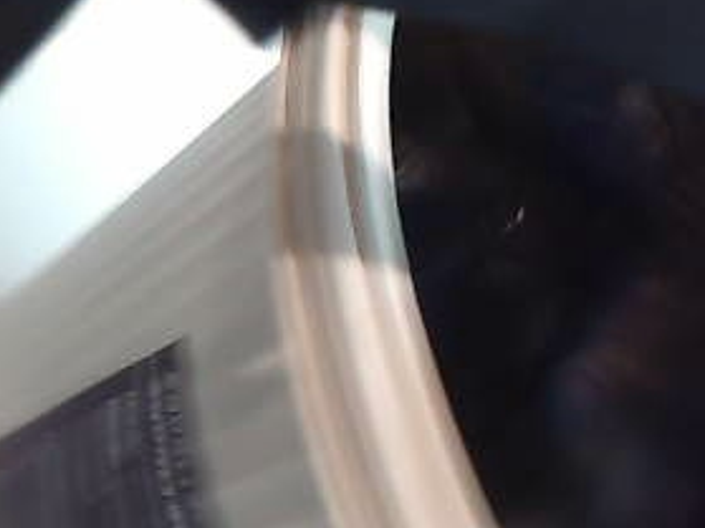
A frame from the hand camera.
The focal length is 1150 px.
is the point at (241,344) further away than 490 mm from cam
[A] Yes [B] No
B
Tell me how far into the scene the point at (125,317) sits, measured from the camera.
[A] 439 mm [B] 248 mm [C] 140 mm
B
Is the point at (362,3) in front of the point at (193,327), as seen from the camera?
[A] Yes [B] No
A
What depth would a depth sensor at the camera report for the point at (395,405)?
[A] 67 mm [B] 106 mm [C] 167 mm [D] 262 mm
C
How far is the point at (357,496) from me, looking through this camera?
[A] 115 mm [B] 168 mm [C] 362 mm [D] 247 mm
B
